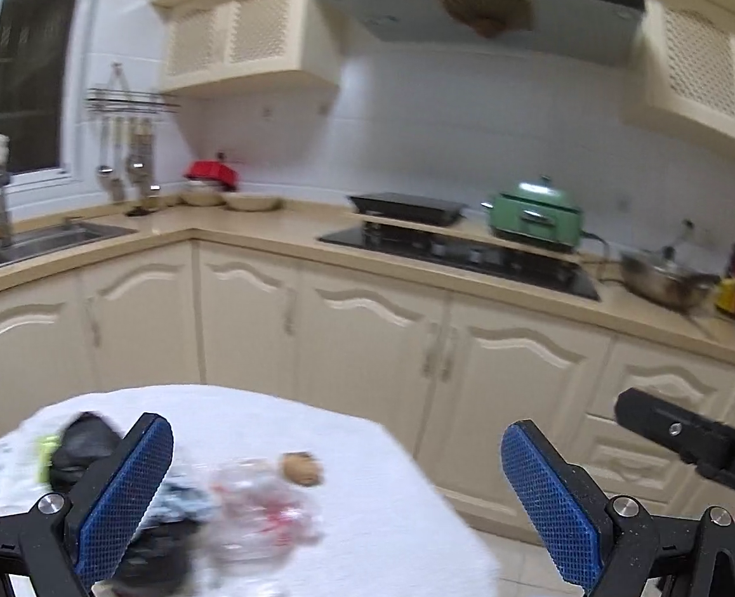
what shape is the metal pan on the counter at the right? round and bowl-like
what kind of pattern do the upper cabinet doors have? they have a criss-cross lattice pattern set into the panels.
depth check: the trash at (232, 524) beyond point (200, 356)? No
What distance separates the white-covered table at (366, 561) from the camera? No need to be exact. Around 23 cm
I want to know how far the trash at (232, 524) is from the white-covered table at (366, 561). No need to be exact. Around 10 cm
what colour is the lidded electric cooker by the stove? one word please green
